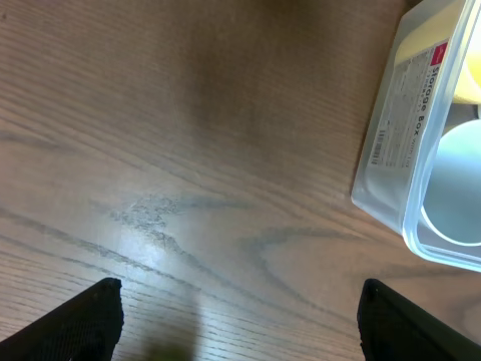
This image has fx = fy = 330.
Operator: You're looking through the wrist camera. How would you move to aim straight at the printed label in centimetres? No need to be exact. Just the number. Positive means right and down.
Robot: (11, -2)
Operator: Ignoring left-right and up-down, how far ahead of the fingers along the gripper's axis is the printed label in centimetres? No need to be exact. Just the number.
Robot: 13
